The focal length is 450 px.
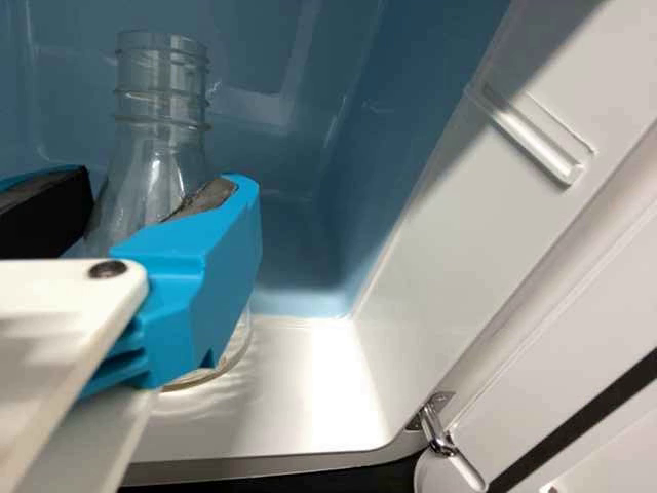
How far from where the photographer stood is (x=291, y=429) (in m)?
0.221

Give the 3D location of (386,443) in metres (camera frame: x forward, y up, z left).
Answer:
(0.232, -0.101, -0.032)

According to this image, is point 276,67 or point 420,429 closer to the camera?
point 420,429

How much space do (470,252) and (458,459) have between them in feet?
0.321

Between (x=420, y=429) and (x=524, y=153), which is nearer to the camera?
(x=524, y=153)

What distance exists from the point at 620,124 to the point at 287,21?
0.204 meters

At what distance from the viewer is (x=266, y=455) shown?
0.213 meters

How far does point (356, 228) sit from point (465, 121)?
105 millimetres

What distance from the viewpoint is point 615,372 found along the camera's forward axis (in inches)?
5.90

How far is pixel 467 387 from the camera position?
0.199m

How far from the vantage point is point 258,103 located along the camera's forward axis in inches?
12.02

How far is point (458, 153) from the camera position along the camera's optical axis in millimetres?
207

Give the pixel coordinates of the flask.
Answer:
(154,134)

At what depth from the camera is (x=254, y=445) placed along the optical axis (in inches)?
8.36

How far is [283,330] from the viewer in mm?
254

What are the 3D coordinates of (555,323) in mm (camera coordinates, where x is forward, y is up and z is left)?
(163, -27, -84)

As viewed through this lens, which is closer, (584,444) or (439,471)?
(584,444)

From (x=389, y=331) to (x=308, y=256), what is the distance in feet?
0.272
